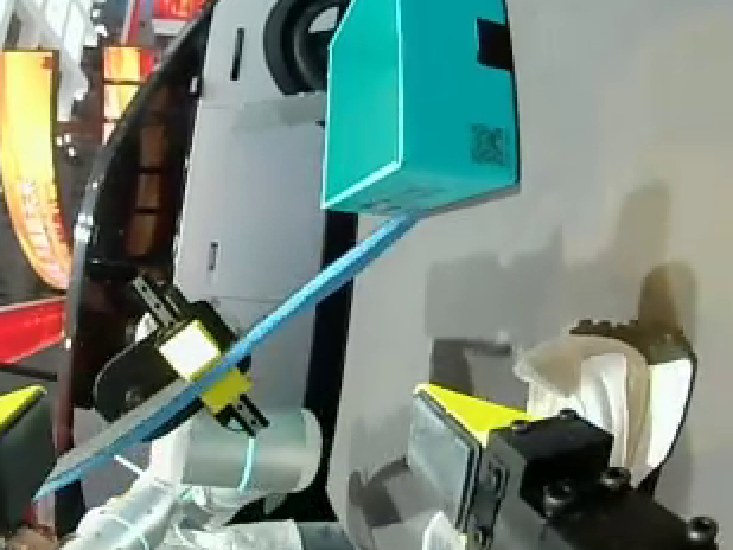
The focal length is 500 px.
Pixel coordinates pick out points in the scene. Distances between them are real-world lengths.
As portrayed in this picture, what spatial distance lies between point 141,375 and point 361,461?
69.1 centimetres

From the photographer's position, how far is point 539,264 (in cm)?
48.0

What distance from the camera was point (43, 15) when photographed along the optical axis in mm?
5187

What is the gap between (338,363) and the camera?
9.529ft

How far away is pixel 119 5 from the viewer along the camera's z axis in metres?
5.561

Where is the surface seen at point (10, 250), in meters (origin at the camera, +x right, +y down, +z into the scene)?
(-4.576, -0.232, 5.366)

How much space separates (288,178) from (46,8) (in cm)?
551.7

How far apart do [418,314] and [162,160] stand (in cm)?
228.7

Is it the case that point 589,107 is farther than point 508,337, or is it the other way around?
point 508,337

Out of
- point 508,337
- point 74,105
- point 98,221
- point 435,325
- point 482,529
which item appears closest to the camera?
point 482,529

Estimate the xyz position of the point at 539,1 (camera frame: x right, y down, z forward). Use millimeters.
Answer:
(202, -275, 458)

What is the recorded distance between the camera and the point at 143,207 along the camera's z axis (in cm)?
257.6

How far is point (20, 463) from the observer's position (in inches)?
3.20

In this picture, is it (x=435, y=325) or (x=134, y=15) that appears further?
(x=134, y=15)

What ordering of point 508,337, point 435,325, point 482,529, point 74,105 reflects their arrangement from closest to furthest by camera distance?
point 482,529, point 508,337, point 435,325, point 74,105

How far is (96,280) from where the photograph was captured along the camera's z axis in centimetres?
251.3

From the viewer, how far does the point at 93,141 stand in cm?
538.6

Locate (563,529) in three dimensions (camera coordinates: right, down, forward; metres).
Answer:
(0.033, 0.039, 0.067)

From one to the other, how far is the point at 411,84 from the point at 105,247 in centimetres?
251.7

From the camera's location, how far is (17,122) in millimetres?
4947

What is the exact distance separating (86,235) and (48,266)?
3766mm

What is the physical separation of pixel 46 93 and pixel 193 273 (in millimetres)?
4427

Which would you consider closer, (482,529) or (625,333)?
(482,529)
